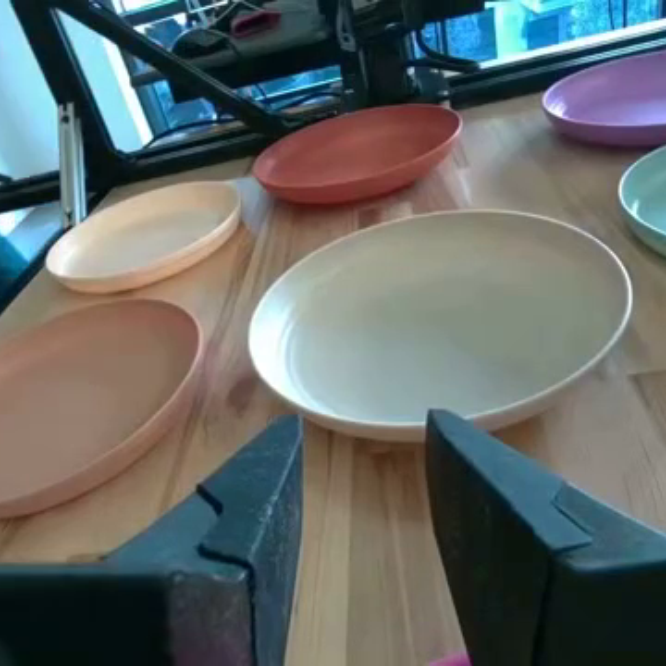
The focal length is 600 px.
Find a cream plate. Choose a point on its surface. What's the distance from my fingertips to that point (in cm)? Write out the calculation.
Where the fingertips would meet: pixel (365, 436), depth: about 10.9 cm
Cream plate: pixel (444, 315), depth: about 35.8 cm
Ahead = object depth - fingertip depth = 35.8 - 10.9 = 24.9 cm
Right of the fingertips: about 7.2 cm
Down from the fingertips: about -3.0 cm
Distance = sqrt(ahead^2 + right^2 + down^2) = sqrt(24.9^2 + 7.2^2 + (-3.0)^2) = 26.1 cm
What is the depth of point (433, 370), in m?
0.320
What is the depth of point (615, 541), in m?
0.061
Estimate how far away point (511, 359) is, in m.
0.314
